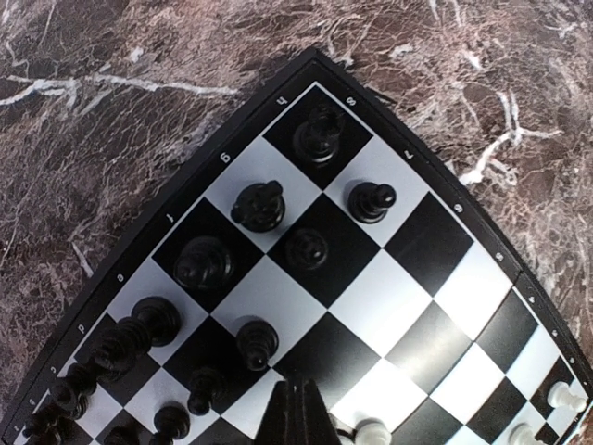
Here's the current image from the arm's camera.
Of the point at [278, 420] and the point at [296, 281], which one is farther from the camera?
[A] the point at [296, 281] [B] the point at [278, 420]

A

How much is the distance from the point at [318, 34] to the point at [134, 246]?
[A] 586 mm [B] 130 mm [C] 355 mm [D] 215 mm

B

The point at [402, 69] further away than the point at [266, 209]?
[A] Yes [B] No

A

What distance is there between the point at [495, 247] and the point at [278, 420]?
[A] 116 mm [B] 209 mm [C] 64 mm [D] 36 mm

A

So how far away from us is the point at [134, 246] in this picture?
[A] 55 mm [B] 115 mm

B

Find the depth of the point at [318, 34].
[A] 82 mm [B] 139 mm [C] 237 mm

B

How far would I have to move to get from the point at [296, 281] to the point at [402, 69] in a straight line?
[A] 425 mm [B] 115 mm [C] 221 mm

B

